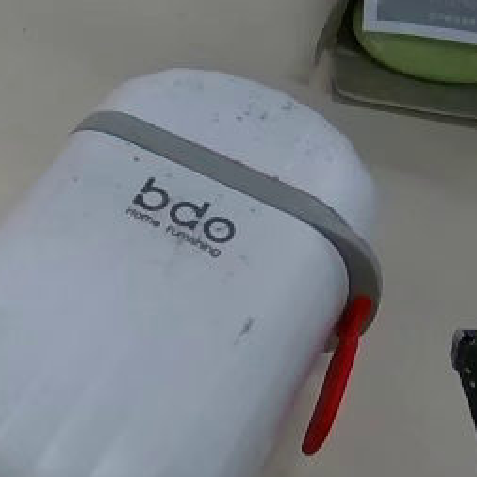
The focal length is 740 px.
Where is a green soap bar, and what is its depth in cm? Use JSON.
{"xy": [427, 59], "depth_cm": 22.0}
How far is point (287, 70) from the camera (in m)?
0.23
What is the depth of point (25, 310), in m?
0.12
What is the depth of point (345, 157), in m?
0.16
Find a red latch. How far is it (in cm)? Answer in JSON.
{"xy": [359, 306], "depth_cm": 14.5}
